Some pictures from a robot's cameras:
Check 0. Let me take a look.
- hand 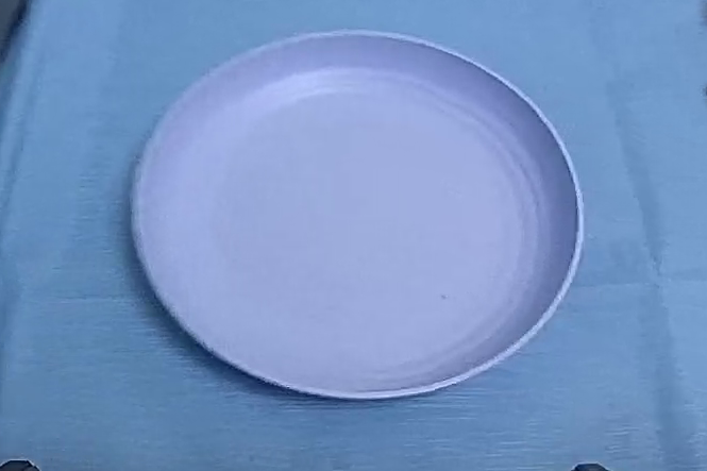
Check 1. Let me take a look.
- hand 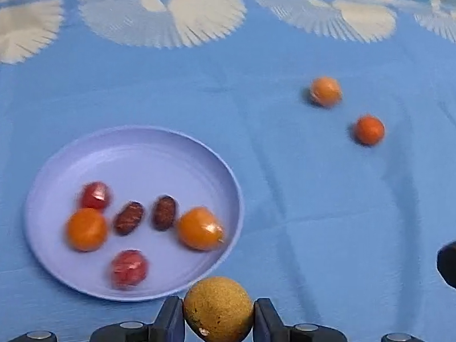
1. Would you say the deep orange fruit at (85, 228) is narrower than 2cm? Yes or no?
No
